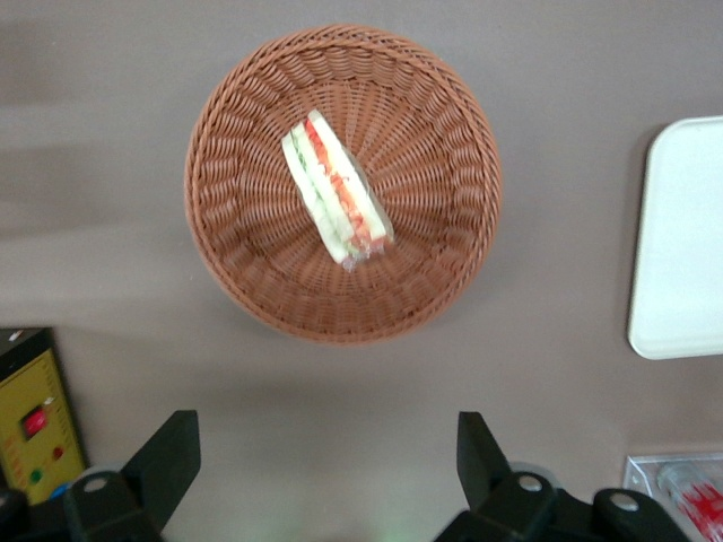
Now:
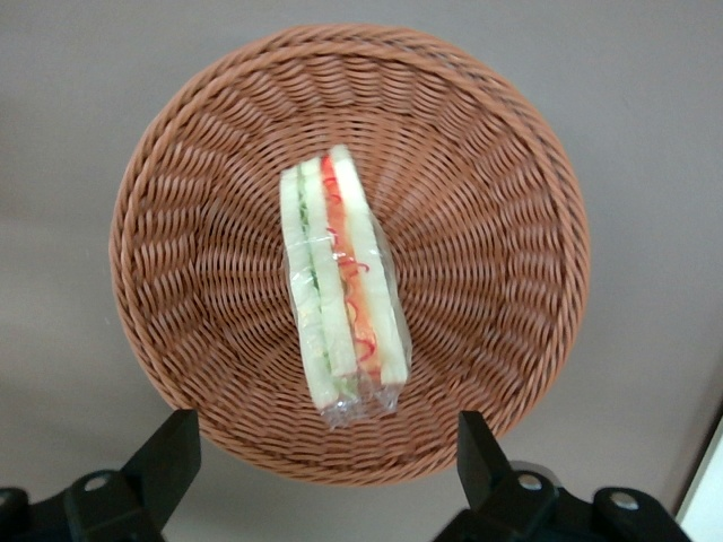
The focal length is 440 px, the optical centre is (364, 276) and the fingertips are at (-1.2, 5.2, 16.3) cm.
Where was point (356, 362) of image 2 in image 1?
[353, 230]
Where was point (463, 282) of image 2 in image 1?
[422, 182]
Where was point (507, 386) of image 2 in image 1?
[468, 243]
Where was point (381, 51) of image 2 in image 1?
[321, 43]
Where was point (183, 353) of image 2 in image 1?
[249, 280]
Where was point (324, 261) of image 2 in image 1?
[321, 182]
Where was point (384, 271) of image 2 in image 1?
[359, 178]
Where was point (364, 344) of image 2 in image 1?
[356, 220]
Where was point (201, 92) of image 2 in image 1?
[220, 99]
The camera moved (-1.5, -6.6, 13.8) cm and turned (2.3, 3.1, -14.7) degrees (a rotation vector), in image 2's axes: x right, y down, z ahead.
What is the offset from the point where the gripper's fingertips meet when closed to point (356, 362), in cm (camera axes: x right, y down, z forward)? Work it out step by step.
Match in image 1: (353, 230)
Lens distortion: small
With the camera's turn undone = (353, 230) rotated by (-2.3, -3.1, 14.7) degrees = (339, 243)
Disparity in y = 243 - 362 = -119 px
Pixels from centre = 243 - 276 = -33 px
Depth = (focal length × move down - pixels from centre × move ahead) / disparity = (440 × (-6.6) - (-33) × 13.8) / (-119) = (-2904 - (-455.4)) / (-119) = -2448.6 / (-119) = 20.6 cm
Right of the camera = (x - centre x) × depth / focal length = (356 - 364) × 20.6 / 440 = -0.4 cm
Down from the camera = (y - centre y) × depth / focal length = (362 - 276) × 20.6 / 440 = 4.0 cm
From the fingertips = (right, down, depth) - fingertips = (-0.4, 4.0, 20.6) - (-1.2, 5.2, 16.3) = (0.8, -1.2, 4.3) cm
Between the fingers? no
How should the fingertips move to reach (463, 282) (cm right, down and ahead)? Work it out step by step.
Match in image 1: (422, 182)
Lens distortion: small
With the camera's turn undone = (422, 182) rotated by (-2.3, -3.1, 14.7) degrees = (417, 215)
Disparity in y = 215 - 282 = -67 px
Pixels from centre = 215 - 276 = -61 px
Depth = (focal length × move down - pixels from centre × move ahead) / disparity = (440 × (-6.6) - (-61) × 13.8) / (-67) = (-2904 - (-841.8)) / (-67) = -2062.2 / (-67) = 30.8 cm
Right of the camera = (x - centre x) × depth / focal length = (463 - 364) × 30.8 / 440 = 6.9 cm
Down from the camera = (y - centre y) × depth / focal length = (282 - 276) × 30.8 / 440 = 0.4 cm
From the fingertips = (right, down, depth) - fingertips = (6.9, 0.4, 30.8) - (-1.2, 5.2, 16.3) = (8.1, -4.8, 14.5) cm
Between the fingers? no
